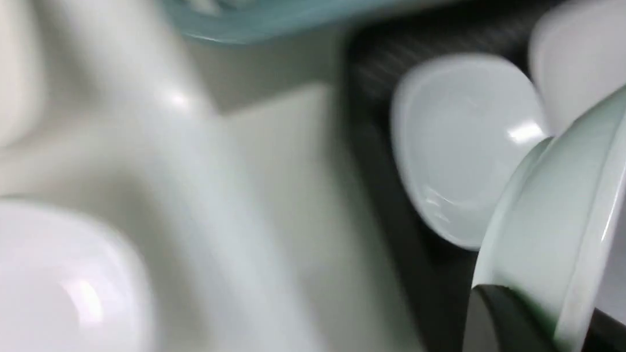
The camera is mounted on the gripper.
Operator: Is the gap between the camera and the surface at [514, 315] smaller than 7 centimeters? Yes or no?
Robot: no
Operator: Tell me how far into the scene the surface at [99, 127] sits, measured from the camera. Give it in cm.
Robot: Depth: 30.8 centimeters.
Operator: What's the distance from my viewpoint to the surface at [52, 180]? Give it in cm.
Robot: Depth: 29.4 centimeters.
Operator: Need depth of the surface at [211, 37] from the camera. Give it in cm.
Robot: I'd say 25.3 centimeters.
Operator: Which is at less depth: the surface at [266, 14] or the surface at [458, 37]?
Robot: The surface at [266, 14] is the nearer one.
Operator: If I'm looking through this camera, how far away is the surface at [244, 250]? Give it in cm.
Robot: Depth: 33.9 centimeters.
